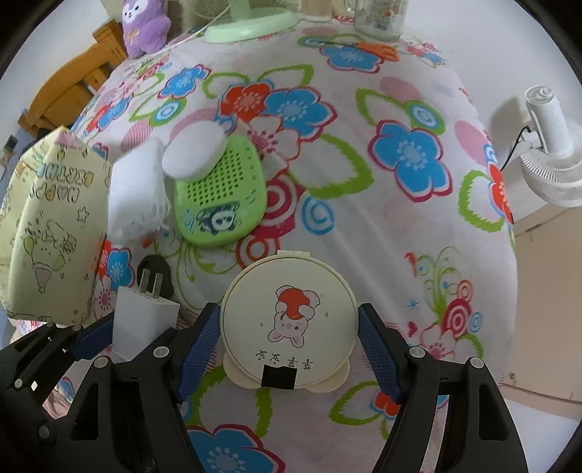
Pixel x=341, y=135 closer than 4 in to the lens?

No.

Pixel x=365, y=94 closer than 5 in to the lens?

No.

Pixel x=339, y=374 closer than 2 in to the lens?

No.

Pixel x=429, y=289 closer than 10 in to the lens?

Yes.

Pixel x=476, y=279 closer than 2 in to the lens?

No.

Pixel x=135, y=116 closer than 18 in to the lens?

Yes.

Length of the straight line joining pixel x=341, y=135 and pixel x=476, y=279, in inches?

Approximately 6.4 in.

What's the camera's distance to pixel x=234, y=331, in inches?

Approximately 4.3 in.

